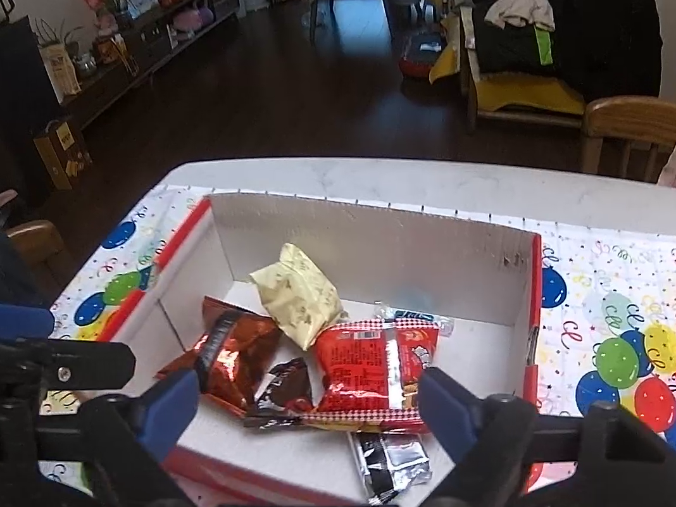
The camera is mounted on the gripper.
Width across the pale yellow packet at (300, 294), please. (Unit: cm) roughly 6.8 centimetres
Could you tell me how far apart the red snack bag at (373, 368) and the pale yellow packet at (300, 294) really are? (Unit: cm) roughly 8.5 centimetres
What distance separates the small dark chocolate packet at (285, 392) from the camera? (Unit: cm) roughly 33.0 centimetres
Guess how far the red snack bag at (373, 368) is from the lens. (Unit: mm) roughly 321 millimetres
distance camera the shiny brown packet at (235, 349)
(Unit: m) roughly 0.357 metres
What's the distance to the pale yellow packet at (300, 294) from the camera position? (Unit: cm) roughly 36.8 centimetres
